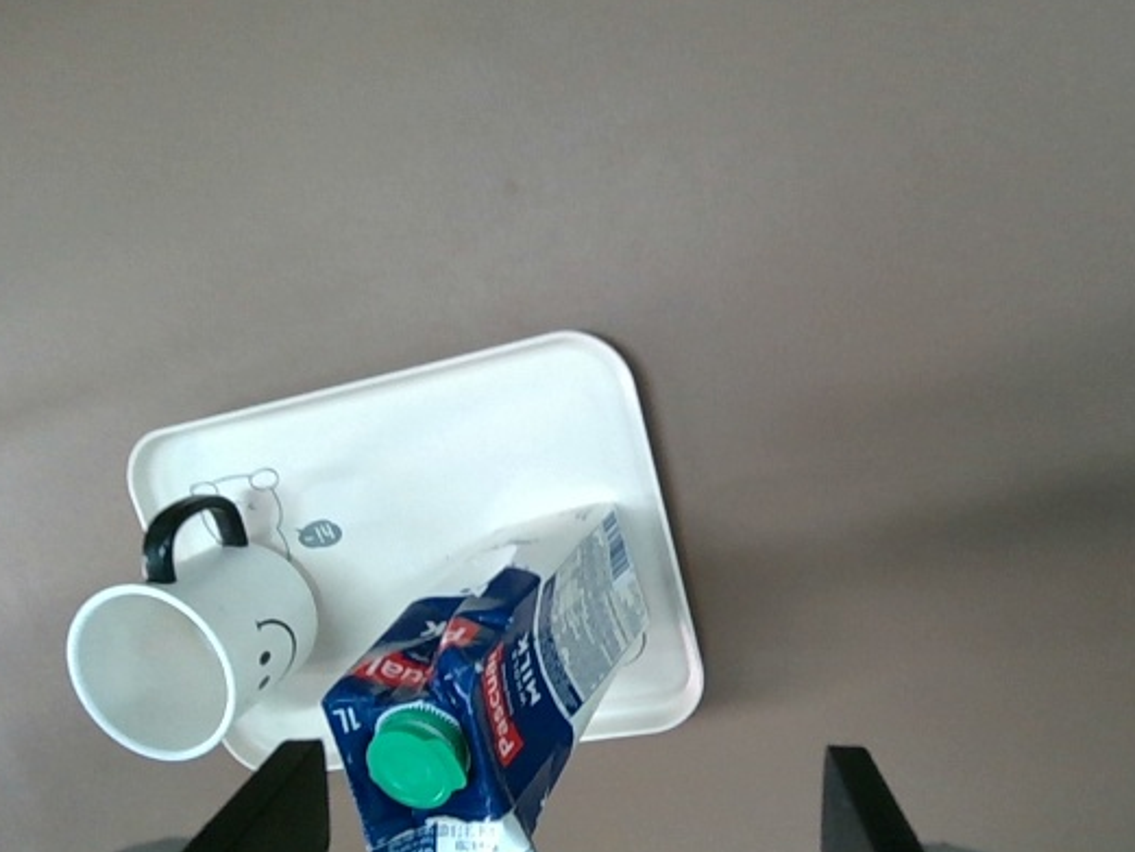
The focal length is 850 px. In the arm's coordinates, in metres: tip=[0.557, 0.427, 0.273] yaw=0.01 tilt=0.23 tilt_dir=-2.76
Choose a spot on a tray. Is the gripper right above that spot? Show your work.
Tray: at (369, 480)
Spot straight below the gripper: (727, 472)
Offset right in the picture ≈ -0.196 m
Offset up in the picture ≈ -0.009 m
Picture right, in the arm's axes = (cos(yaw), sin(yaw)) = (cos(0.01), sin(0.01)) = (1.000, 0.010)
Picture up, in the arm's axes = (-sin(yaw), cos(yaw)) = (-0.010, 1.000)
Move = offset right · picture right + offset up · picture up = -0.196 · (1.000, 0.010) + (-0.009) · (-0.010, 1.000) = (-0.196, -0.011) m
Goal = tip + move = (0.557, 0.427) + (-0.196, -0.011) = (0.361, 0.416) m
Distance to move = √((-0.196)² + (-0.011)²) = 0.196 m
Lined up (within 0.02 m)? 0.196 ≥ 0.02, so no
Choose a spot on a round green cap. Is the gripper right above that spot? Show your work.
Round green cap: at (419, 752)
Spot straight below the gripper: (727, 472)
Offset right in the picture ≈ -0.075 m
Offset up in the picture ≈ -0.049 m
Picture right, in the arm's axes = (cos(yaw), sin(yaw)) = (cos(0.01), sin(0.01)) = (1.000, 0.010)
Picture up, in the arm's axes = (-sin(yaw), cos(yaw)) = (-0.010, 1.000)
Move = offset right · picture right + offset up · picture up = -0.075 · (1.000, 0.010) + (-0.049) · (-0.010, 1.000) = (-0.075, -0.050) m
Goal = tip + move = (0.557, 0.427) + (-0.075, -0.050) = (0.482, 0.377) m
Distance to move = √((-0.075)² + (-0.050)²) = 0.090 m
Lined up (within 0.02 m)? 0.090 ≥ 0.02, so no
